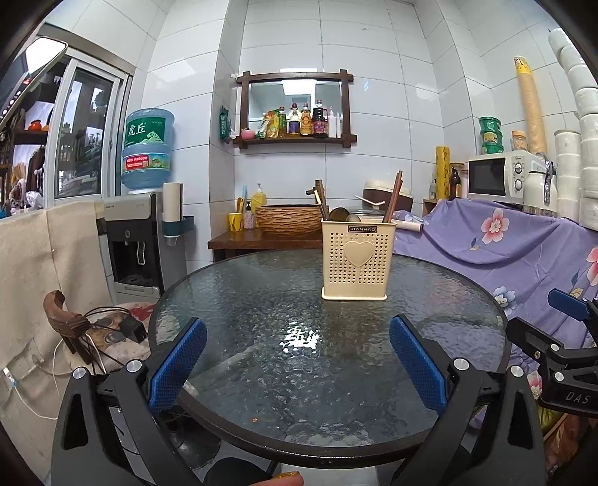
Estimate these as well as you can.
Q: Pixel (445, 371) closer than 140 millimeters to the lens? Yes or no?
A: Yes
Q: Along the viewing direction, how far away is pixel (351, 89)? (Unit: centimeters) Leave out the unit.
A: 124.4
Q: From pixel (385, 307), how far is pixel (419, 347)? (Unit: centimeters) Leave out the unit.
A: 35.9
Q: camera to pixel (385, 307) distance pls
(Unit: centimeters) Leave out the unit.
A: 41.2
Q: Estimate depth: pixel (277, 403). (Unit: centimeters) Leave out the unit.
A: 20.5
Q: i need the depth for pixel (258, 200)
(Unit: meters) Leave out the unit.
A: 1.375
